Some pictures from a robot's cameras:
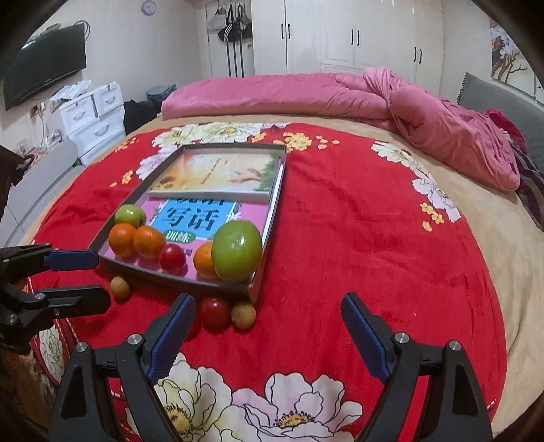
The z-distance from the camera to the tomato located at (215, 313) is 17cm.
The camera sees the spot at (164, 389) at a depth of 13cm.
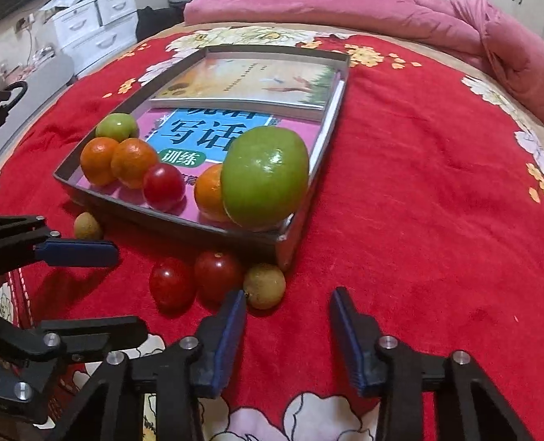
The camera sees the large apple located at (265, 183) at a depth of 10cm.
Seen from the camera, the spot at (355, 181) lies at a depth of 17cm.
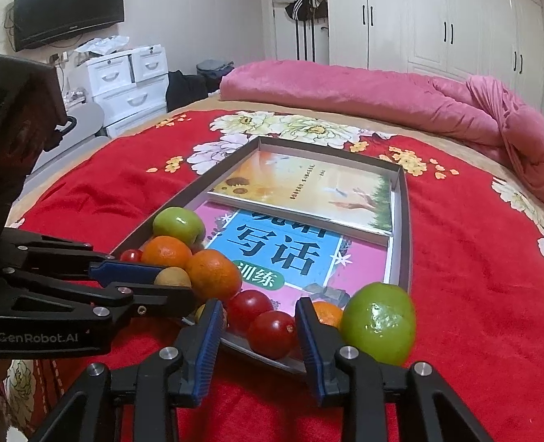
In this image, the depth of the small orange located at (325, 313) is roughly 14cm.
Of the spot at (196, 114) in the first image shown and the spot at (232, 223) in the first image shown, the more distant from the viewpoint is the spot at (196, 114) in the first image shown.
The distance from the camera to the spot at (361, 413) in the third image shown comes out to 5cm.
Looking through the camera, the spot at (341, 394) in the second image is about 9cm away.
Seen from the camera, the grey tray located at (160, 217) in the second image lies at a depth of 13cm.
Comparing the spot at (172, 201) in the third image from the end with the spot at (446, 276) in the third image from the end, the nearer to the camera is the spot at (446, 276) in the third image from the end.
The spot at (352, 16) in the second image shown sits 47cm from the camera.
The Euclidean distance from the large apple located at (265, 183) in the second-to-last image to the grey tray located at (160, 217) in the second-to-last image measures 7cm.
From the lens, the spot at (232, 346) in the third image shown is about 12cm away.
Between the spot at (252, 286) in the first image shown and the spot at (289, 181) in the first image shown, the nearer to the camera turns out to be the spot at (252, 286) in the first image shown.
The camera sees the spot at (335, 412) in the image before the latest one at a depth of 9cm.
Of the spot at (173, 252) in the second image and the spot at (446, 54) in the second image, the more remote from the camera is the spot at (446, 54) in the second image.
